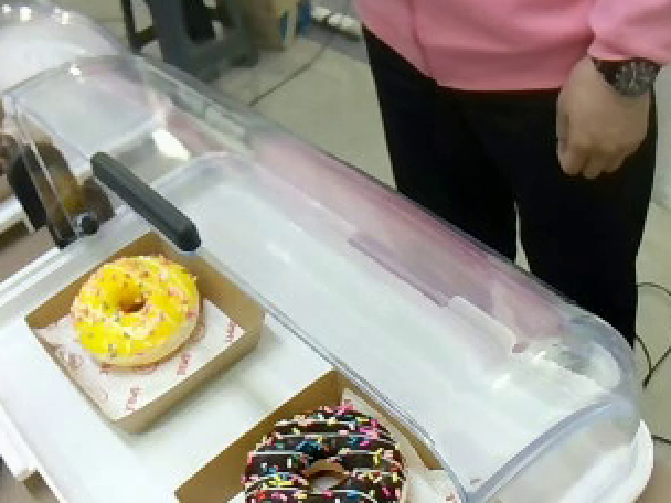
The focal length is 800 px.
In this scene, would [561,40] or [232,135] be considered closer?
[232,135]

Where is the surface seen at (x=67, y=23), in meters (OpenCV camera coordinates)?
(-0.229, -0.201, 0.648)

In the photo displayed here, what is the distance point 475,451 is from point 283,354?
0.750ft

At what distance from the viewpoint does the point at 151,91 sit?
55.4 cm

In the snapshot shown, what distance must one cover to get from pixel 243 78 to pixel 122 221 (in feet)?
6.691

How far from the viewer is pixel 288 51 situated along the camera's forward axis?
2.679 meters

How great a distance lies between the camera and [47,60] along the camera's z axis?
1.910ft

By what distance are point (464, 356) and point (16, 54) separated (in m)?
0.443

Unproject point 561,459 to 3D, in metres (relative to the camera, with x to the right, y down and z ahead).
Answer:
(0.109, 0.097, 0.361)

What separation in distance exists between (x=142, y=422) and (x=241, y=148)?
19.0cm

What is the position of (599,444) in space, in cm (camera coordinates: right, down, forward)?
(13.5, 9.6, 38.4)

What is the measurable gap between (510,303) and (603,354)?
0.055 metres

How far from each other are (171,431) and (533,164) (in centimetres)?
53.8

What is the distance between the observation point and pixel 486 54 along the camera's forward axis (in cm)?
77.5

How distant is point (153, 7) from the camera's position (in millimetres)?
2578

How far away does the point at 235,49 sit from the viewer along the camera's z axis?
273.5 cm

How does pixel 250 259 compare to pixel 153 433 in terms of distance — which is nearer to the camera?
pixel 250 259

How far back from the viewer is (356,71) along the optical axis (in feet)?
8.223

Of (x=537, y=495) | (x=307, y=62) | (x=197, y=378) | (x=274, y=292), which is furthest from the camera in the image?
(x=307, y=62)

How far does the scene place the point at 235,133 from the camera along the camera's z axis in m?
0.520

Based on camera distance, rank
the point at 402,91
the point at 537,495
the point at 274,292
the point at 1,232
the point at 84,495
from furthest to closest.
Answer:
the point at 402,91
the point at 1,232
the point at 84,495
the point at 274,292
the point at 537,495

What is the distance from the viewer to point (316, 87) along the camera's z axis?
2.483 metres

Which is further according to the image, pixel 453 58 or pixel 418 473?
pixel 453 58
